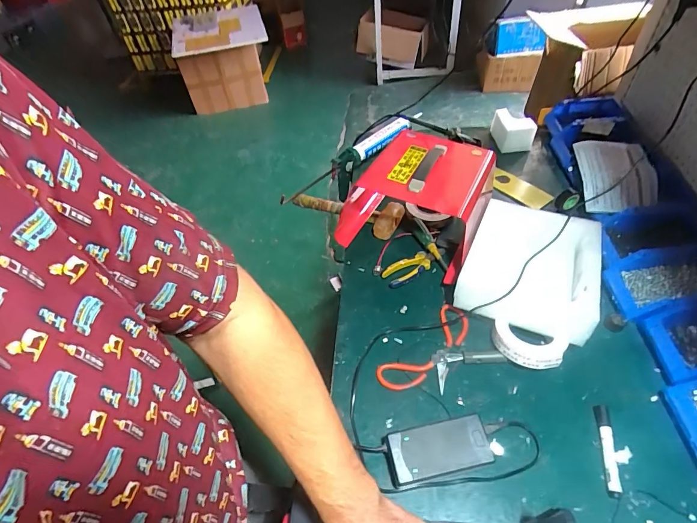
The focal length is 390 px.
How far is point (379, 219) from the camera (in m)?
0.95
